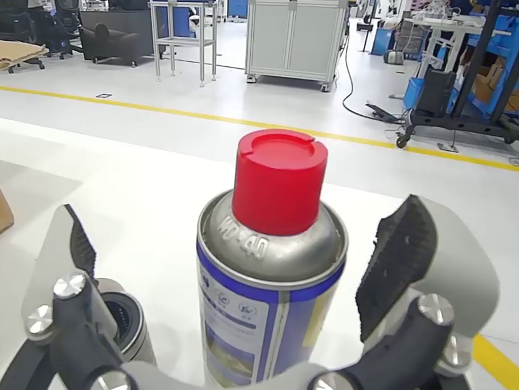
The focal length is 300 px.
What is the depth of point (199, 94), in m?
2.955
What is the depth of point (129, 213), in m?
0.381
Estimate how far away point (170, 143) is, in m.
1.992
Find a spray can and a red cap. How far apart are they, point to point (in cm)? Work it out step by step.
Spray can: at (272, 248), depth ≈ 11.0 cm
Red cap: at (280, 170), depth ≈ 9.8 cm
Offset across the image ≈ 2.8 cm
Depth offset = 11.0 − 9.8 = 1.2 cm
Total distance = √(offset across the image² + depth offset²) = √(2.8² + 1.2²) = 3.0 cm
